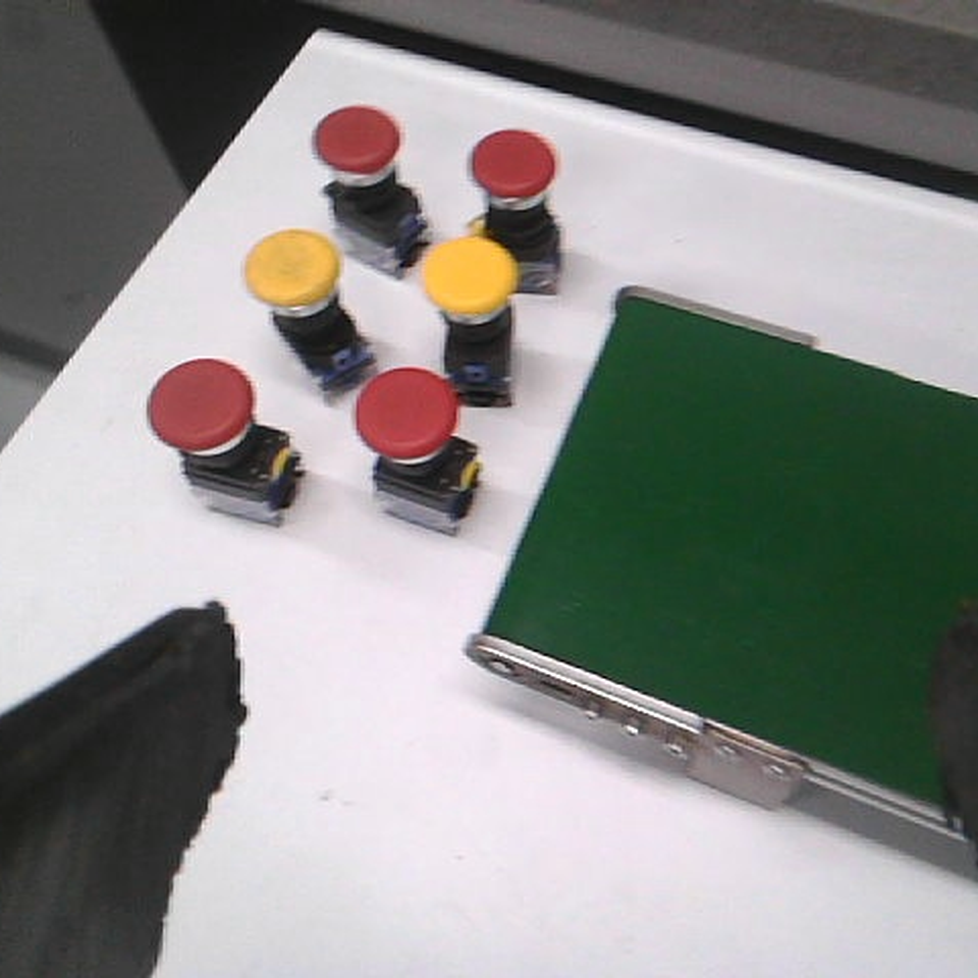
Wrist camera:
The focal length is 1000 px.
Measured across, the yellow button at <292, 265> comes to 0.04 metres.
